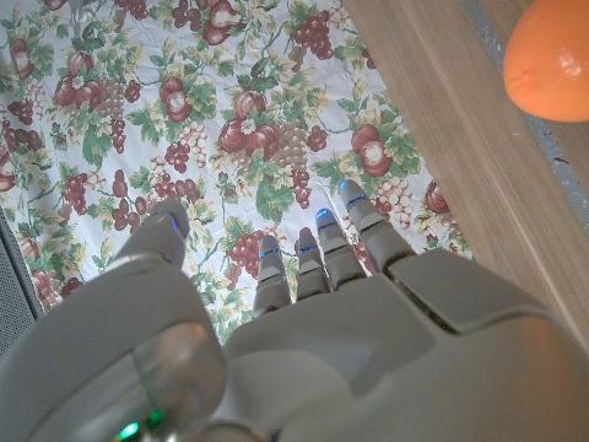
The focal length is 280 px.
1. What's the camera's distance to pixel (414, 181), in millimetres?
About 515 millimetres.
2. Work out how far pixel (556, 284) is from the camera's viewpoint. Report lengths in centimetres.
About 31.7 centimetres.
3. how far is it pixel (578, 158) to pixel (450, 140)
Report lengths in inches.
About 7.1 inches.
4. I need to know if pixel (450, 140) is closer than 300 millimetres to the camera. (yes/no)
No.
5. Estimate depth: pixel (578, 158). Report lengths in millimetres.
About 226 millimetres.
